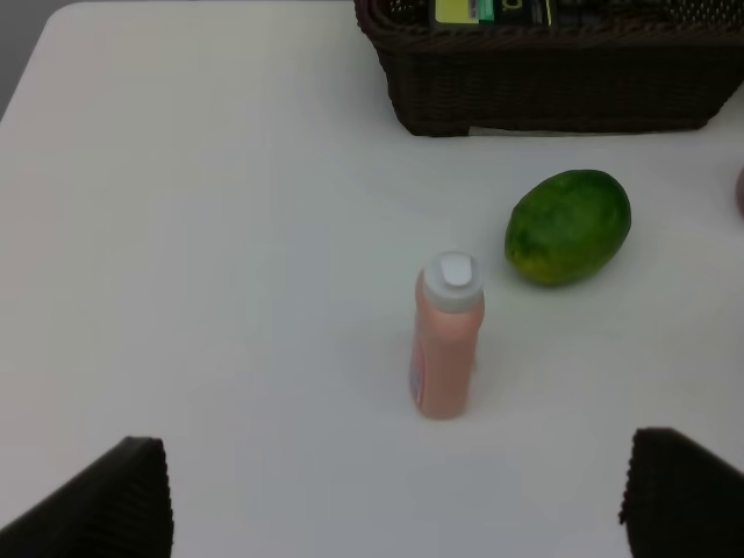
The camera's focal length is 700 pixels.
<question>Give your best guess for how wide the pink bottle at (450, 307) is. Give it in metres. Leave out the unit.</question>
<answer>0.031</answer>
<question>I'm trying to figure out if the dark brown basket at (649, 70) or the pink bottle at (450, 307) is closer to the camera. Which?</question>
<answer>pink bottle</answer>
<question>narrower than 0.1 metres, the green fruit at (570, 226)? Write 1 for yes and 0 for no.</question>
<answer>1</answer>
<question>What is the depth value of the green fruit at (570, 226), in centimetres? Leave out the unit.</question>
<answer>40.9</answer>
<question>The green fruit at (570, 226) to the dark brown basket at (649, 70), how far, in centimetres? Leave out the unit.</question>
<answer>14.7</answer>
